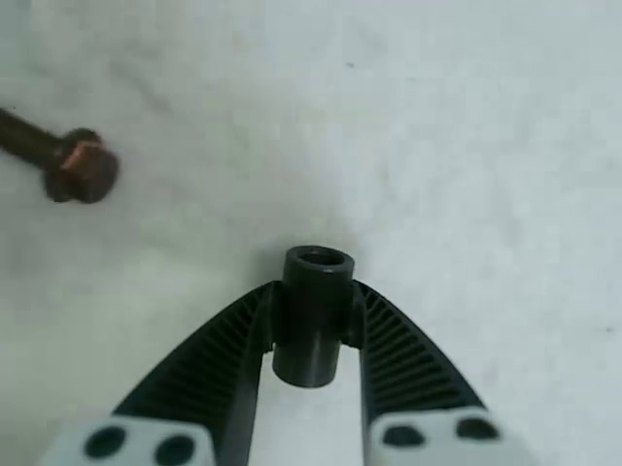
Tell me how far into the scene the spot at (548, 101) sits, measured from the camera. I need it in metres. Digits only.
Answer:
0.117
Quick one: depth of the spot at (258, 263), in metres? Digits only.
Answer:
0.131
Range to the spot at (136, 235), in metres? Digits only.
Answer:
0.128
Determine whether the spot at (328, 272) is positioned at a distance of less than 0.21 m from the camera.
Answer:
Yes.
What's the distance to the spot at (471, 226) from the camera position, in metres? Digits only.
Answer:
0.128
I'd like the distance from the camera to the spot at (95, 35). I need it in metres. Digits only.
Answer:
0.111
